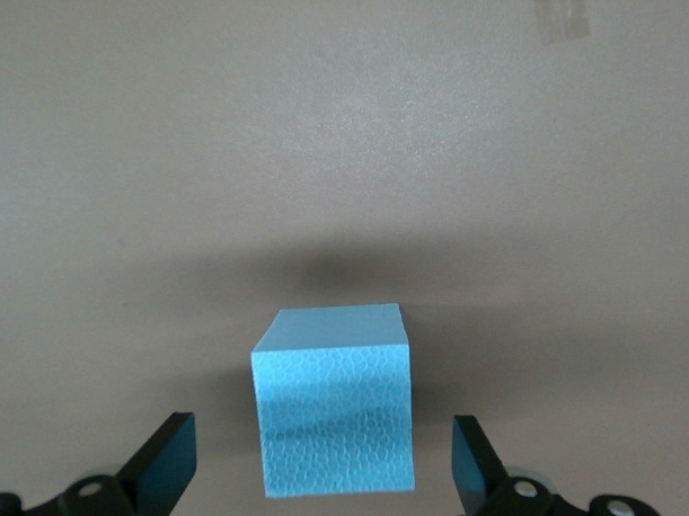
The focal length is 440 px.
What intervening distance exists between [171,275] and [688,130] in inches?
9.68

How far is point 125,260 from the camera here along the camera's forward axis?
209mm

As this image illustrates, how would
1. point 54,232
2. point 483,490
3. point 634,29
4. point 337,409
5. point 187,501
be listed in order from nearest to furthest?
point 483,490 < point 337,409 < point 634,29 < point 54,232 < point 187,501

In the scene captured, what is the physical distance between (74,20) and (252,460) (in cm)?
22.2

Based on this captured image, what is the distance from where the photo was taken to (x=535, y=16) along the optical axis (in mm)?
185

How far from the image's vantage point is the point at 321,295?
210 mm

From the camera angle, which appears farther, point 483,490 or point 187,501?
point 187,501

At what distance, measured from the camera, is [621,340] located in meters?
0.209

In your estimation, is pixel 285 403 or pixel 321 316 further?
pixel 321 316

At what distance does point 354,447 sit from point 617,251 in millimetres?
150

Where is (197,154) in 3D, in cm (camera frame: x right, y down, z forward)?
(-6.7, -4.7, 20.0)

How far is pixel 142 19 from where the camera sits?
0.190 metres

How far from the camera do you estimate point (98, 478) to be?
0.109 metres

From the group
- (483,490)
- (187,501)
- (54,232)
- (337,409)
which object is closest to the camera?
(483,490)

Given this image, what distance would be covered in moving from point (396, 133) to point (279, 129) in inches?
2.07

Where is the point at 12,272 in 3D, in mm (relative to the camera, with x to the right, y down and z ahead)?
(-160, 7, 212)

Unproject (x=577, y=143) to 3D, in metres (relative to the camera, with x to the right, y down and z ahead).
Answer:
(0.105, -0.051, 0.193)

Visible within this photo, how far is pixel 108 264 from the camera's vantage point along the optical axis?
0.689 ft

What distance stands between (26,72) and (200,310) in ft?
0.428

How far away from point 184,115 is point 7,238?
0.105 metres

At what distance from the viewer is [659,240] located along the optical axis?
0.656 feet

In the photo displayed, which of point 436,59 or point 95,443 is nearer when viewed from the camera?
point 436,59

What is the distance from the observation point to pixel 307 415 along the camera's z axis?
15.4 cm
